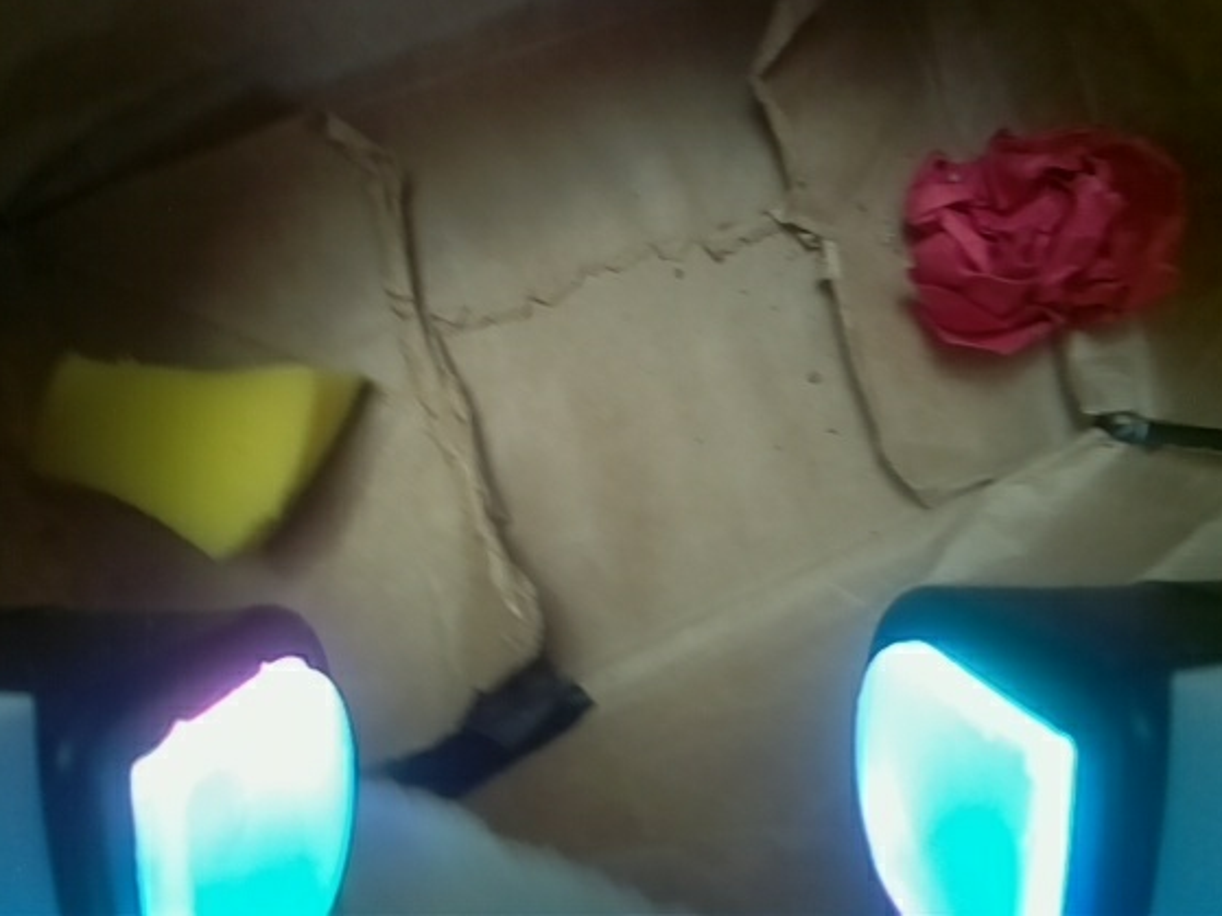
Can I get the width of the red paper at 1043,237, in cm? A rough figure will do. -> 7cm
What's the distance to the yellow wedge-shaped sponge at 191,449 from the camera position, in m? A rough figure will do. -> 0.17m
